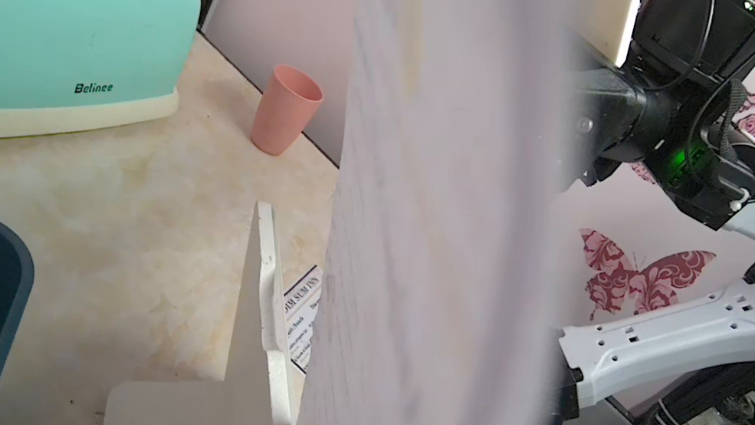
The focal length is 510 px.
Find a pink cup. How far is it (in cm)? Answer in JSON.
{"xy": [292, 93], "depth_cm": 69.0}
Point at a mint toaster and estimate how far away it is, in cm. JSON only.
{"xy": [47, 43], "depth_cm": 47.2}
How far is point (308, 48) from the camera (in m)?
0.890
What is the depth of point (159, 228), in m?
0.548
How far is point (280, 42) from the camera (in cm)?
91.2
